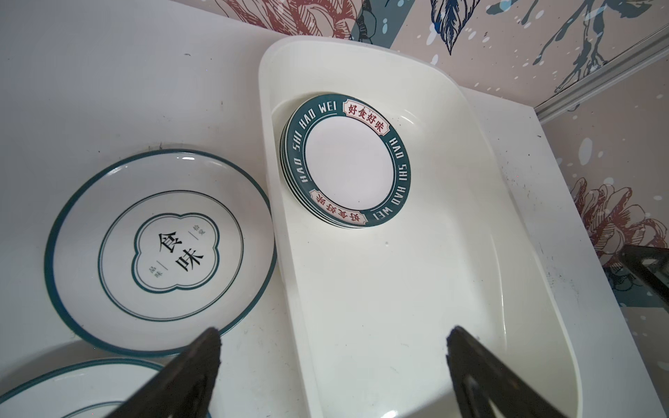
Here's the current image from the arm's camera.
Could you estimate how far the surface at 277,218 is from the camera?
It's 7.5 in away.
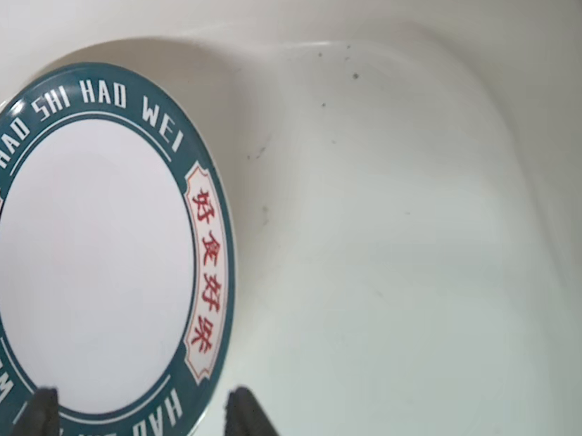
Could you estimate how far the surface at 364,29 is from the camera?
It's 7.4 in away.
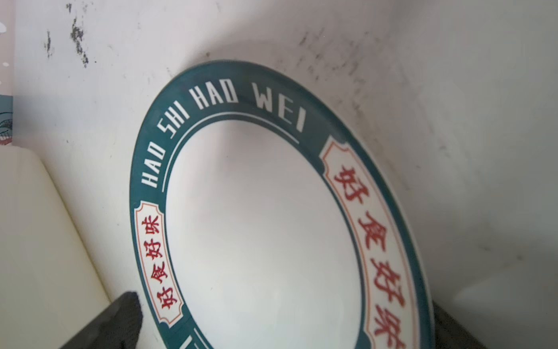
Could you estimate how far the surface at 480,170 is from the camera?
It's 3.1 in away.
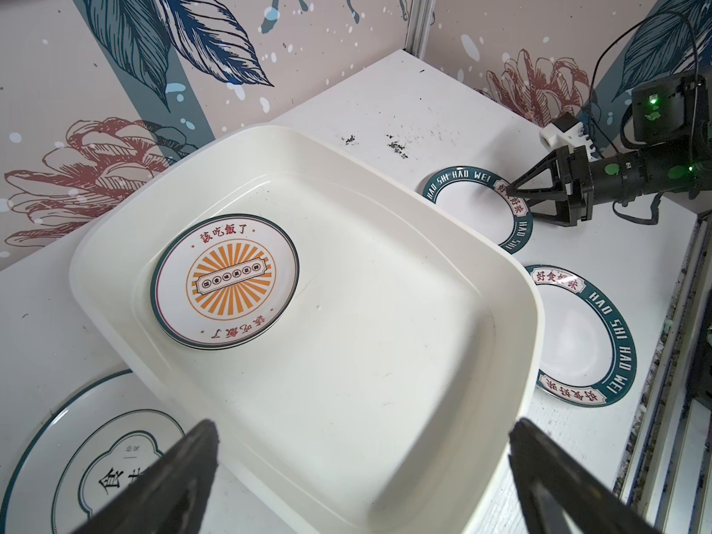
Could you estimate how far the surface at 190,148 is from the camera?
It's 20.2 in away.
